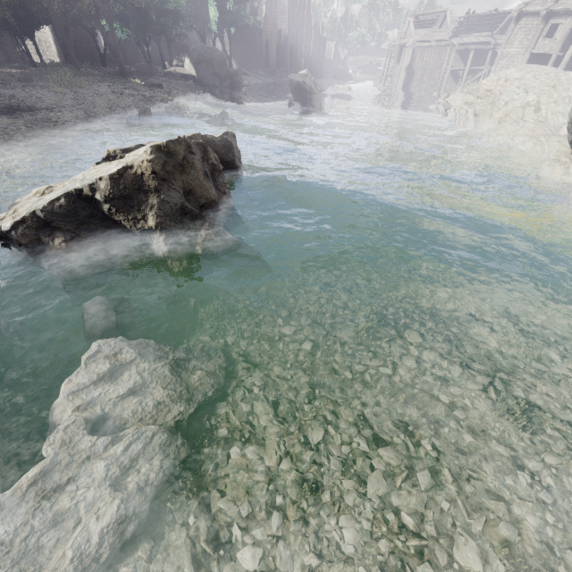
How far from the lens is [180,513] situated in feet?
9.48

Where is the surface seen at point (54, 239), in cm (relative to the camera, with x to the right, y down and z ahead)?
(-346, -69, 428)

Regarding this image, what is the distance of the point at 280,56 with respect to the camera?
5578 cm

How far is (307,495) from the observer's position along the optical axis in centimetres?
301

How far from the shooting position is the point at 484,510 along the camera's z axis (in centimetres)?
287

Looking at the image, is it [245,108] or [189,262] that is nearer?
[189,262]

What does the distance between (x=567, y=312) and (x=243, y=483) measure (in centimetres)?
625

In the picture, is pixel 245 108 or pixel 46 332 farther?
pixel 245 108

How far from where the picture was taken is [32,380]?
13.0ft

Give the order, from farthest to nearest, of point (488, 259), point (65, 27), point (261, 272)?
point (65, 27)
point (488, 259)
point (261, 272)

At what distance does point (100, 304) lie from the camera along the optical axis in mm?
4148

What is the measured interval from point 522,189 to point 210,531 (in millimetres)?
12651

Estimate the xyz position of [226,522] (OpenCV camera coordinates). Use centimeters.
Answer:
(-59, 234, 283)

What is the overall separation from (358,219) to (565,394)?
6044 millimetres

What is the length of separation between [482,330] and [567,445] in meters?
1.84

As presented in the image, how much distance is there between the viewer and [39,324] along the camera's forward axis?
484 centimetres

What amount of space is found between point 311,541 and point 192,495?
1.28 metres

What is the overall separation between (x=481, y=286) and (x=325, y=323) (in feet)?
11.3

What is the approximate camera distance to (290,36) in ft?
179

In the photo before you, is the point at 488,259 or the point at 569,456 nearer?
the point at 569,456

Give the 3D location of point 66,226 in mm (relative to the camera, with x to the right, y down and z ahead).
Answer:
(-3338, -904, 4352)

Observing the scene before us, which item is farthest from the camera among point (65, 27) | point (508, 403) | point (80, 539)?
point (65, 27)

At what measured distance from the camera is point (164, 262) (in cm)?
529
